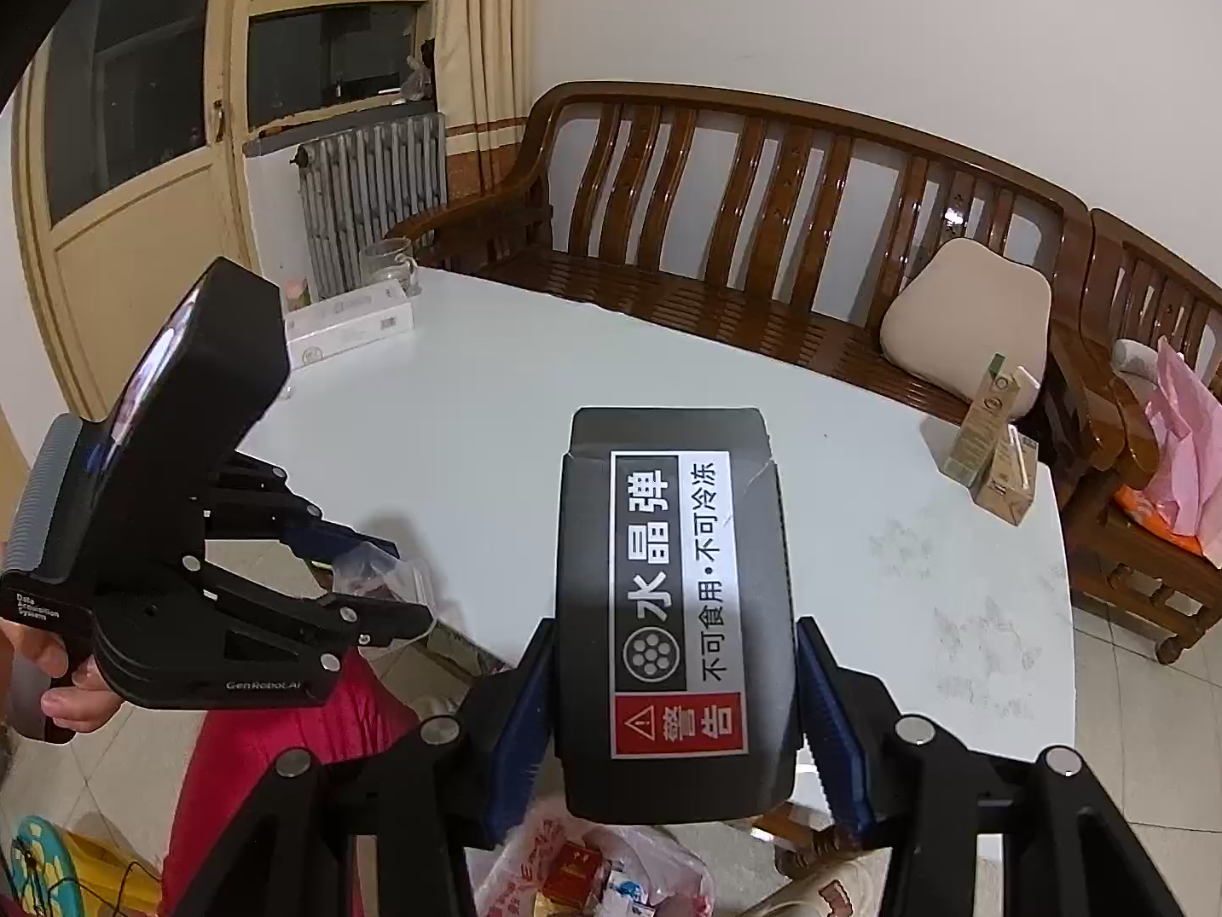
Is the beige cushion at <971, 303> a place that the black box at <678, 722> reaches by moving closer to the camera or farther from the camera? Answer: farther
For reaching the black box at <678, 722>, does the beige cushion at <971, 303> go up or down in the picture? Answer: down
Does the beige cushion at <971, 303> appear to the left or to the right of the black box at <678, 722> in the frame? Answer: right
